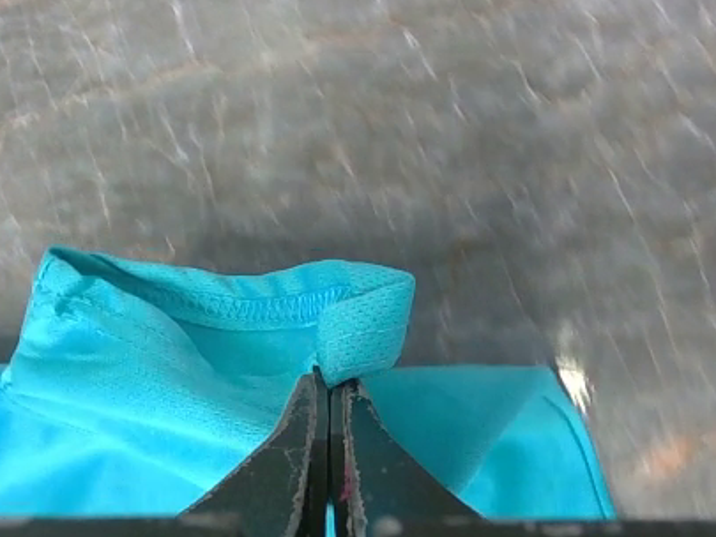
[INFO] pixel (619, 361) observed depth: 24cm.
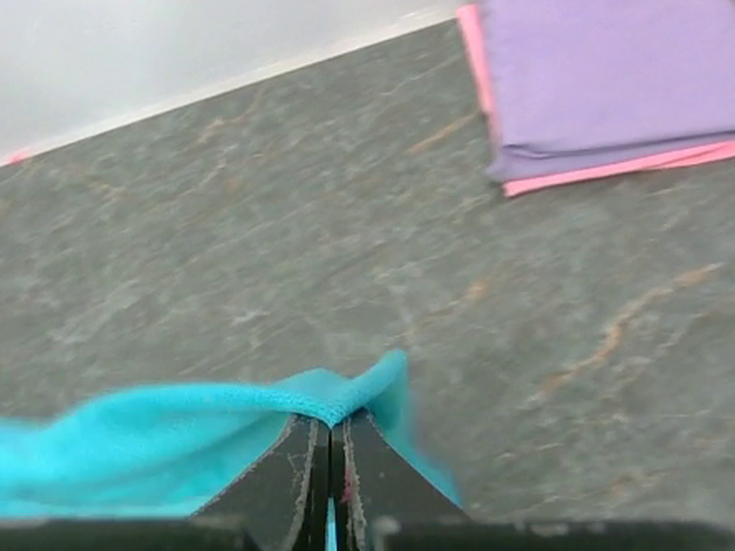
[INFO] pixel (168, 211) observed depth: 67cm.
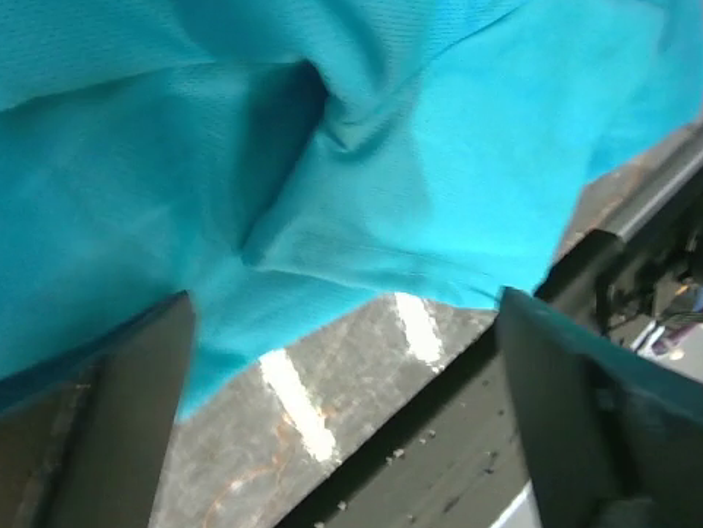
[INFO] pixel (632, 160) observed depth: 29cm.
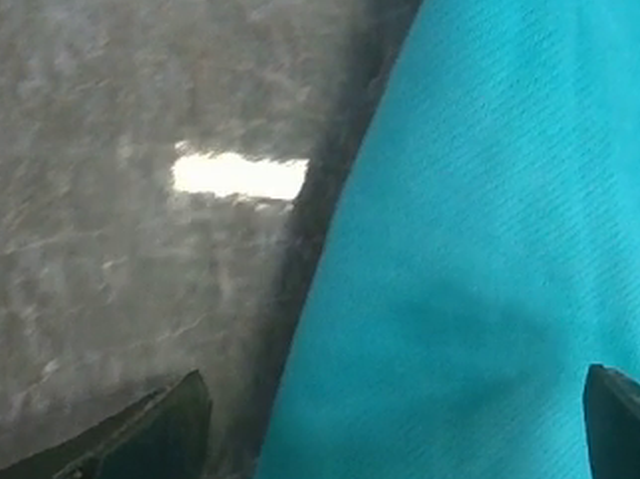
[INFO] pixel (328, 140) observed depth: 16cm.
